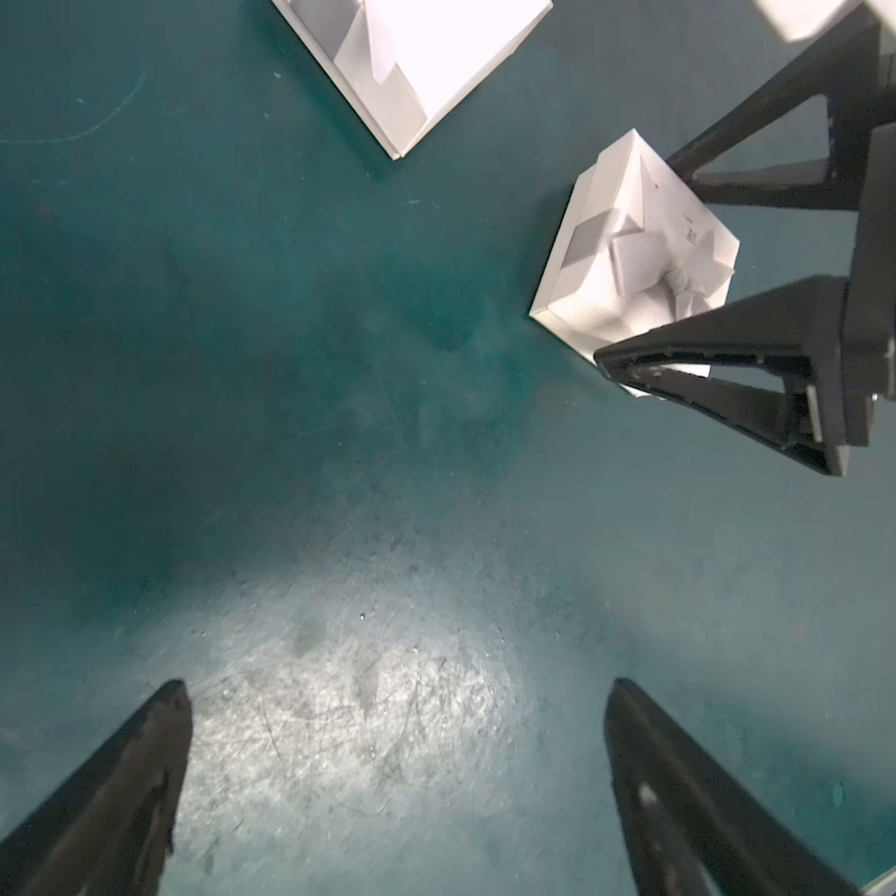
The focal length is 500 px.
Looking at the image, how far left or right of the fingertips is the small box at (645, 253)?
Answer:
It's 9.4 centimetres right.
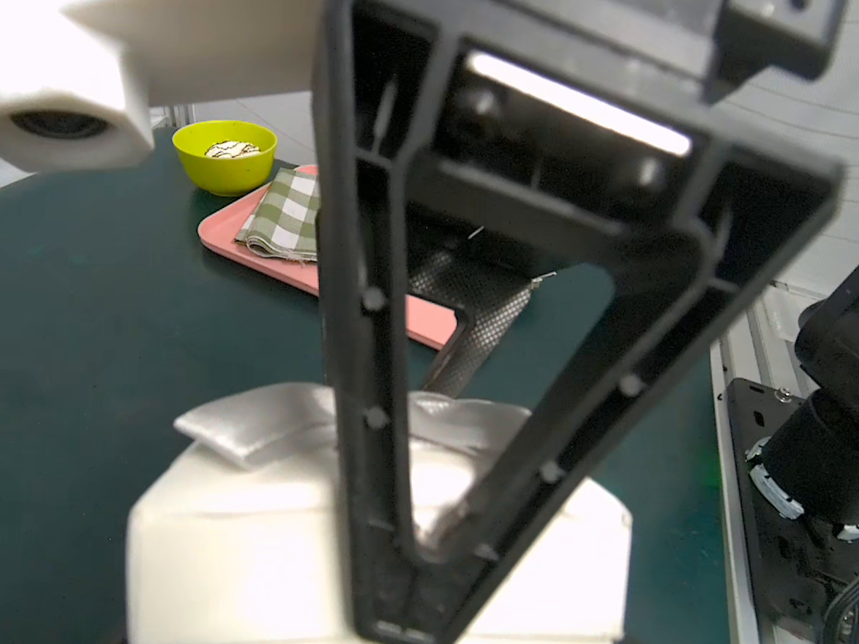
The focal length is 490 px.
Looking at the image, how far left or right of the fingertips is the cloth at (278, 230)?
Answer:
It's 8.7 centimetres left.
